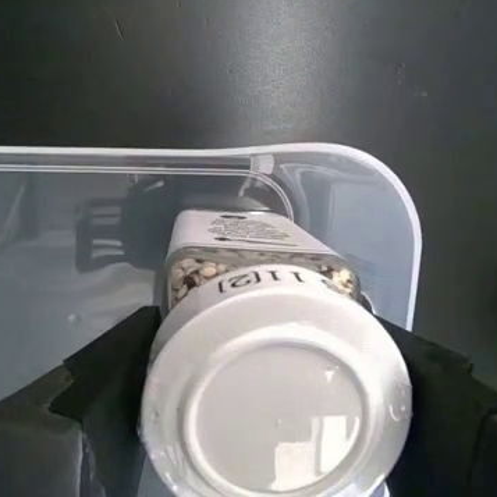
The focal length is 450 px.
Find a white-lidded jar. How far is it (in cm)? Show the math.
Position in the image: (277, 412)
Opposite edges: (146, 380), (408, 380)
Size in pixels = 408 - 146 = 262 px
Real size ~ 4.4 cm
Distance = focal length * real size / size in pixels = 450 * 4.4 / 262 = 7.6 cm
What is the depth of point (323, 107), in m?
0.190
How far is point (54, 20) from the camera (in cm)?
17.7
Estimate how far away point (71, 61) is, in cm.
18.0
